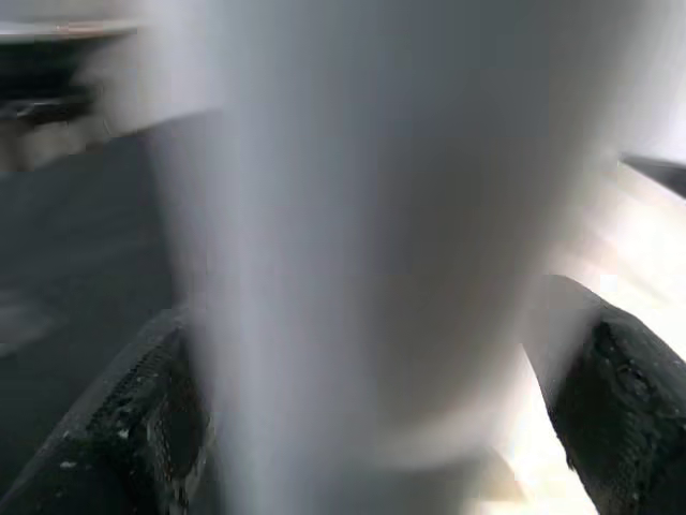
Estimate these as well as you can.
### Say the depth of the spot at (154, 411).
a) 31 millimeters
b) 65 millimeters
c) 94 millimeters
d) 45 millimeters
b

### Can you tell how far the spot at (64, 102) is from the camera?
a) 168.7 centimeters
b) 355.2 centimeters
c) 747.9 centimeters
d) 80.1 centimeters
d

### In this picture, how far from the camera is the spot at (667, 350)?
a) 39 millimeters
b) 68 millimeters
b

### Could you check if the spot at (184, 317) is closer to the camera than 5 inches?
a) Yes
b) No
a

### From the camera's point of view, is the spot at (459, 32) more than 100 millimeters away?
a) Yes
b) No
b

